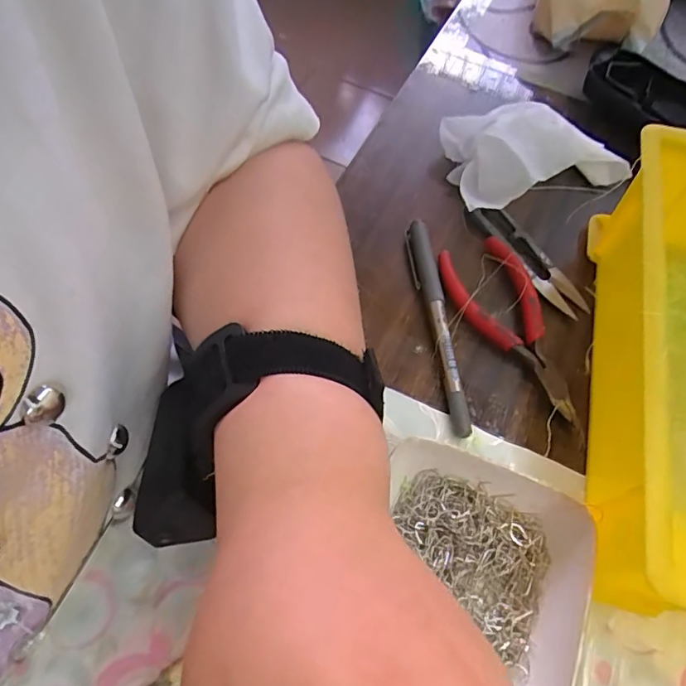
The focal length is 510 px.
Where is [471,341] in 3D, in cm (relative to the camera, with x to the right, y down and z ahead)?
(7.4, -0.1, 29.6)

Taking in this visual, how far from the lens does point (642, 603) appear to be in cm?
22.4

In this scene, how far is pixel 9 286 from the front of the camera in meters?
0.138

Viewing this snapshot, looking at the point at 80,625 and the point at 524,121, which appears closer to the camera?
the point at 80,625

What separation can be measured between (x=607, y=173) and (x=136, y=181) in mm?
318

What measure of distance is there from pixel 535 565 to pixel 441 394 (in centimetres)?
9.3

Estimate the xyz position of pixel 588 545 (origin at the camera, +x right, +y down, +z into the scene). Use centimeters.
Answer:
(10.7, 8.8, 22.2)

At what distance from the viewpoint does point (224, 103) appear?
205 millimetres

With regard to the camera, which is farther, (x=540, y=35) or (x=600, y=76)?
(x=540, y=35)

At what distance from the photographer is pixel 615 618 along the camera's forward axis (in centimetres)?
23.0

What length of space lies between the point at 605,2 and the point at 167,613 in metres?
0.474

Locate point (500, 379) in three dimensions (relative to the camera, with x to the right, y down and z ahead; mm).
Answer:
(88, 20, 284)

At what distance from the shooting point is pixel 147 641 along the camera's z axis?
218 millimetres

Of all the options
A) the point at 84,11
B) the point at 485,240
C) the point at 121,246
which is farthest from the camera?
the point at 485,240

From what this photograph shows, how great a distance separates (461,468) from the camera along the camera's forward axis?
24.3cm

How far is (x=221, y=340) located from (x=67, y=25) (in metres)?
0.107

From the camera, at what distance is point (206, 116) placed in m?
0.204

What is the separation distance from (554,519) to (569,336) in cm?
11.3

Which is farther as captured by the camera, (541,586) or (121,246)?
(541,586)

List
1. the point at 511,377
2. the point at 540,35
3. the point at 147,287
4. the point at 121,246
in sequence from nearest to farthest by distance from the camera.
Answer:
the point at 121,246 < the point at 147,287 < the point at 511,377 < the point at 540,35

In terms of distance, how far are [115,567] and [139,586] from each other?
1.4 cm

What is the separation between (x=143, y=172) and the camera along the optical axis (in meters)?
0.186

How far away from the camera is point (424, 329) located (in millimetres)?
296
